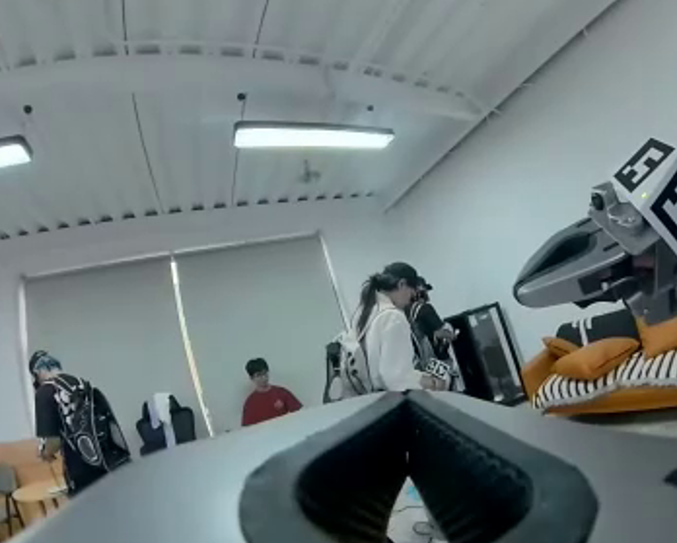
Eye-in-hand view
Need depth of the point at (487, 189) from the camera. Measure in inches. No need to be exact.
94 inches
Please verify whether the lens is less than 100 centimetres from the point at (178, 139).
no
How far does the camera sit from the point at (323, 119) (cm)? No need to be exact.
209 centimetres
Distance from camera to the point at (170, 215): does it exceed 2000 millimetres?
yes
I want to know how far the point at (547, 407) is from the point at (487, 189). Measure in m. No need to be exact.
1.89 metres
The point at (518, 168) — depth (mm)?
2074 millimetres
